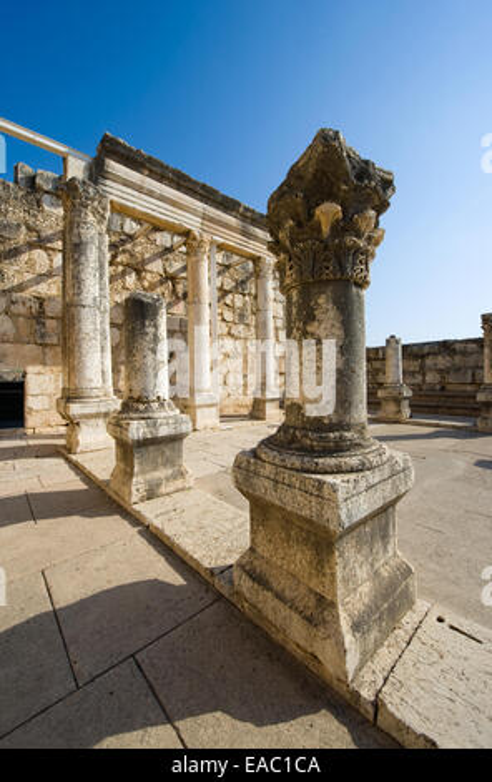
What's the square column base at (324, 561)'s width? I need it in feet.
2.5

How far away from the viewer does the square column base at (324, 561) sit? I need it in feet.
5.6

